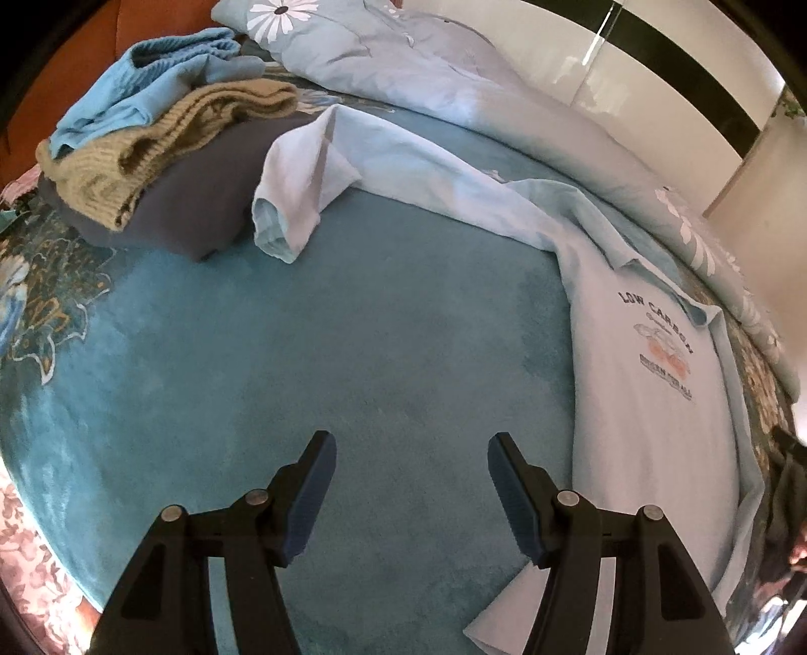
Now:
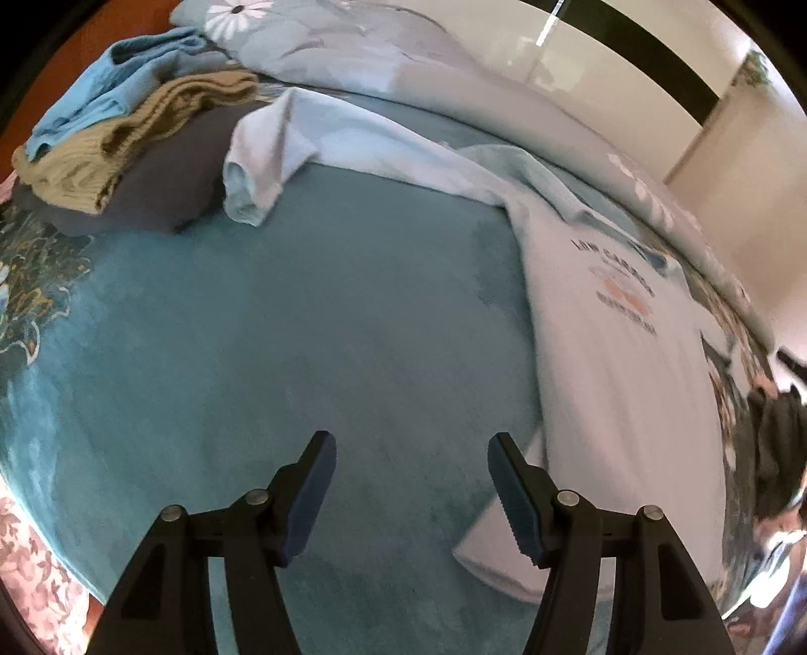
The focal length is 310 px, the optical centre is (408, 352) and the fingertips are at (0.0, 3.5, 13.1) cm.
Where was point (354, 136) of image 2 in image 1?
[401, 162]
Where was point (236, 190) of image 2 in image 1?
[266, 226]
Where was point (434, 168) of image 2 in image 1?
[483, 203]
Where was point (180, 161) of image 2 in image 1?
[206, 182]
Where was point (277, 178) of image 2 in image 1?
[315, 207]
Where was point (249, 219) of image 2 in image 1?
[282, 255]
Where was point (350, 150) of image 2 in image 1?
[396, 178]
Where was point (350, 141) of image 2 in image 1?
[396, 168]
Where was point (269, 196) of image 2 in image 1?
[303, 229]
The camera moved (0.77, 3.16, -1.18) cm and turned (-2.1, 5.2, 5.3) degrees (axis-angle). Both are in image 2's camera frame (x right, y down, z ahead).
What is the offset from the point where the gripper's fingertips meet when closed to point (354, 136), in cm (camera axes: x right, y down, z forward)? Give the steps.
Same point in image 1: (401, 162)
Lens distortion: too large to triangulate
Estimated depth ≈ 23.1 cm
Right of the camera ≈ -4.9 cm
Down from the camera ≈ -19.9 cm
Offset = (right, down, depth) − fingertips = (-4.9, -19.9, 23.1) − (0.0, 3.5, 13.1) = (-4.9, -23.4, 10.0) cm
Between the fingers? no
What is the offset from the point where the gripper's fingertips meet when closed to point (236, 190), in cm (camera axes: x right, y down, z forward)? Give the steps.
Same point in image 1: (266, 226)
Lens distortion: too large to triangulate
Estimated depth ≈ 14.4 cm
Right of the camera ≈ -10.1 cm
Down from the camera ≈ -9.6 cm
Offset = (right, down, depth) − fingertips = (-10.1, -9.6, 14.4) − (0.0, 3.5, 13.1) = (-10.1, -13.1, 1.3) cm
Between the fingers? no
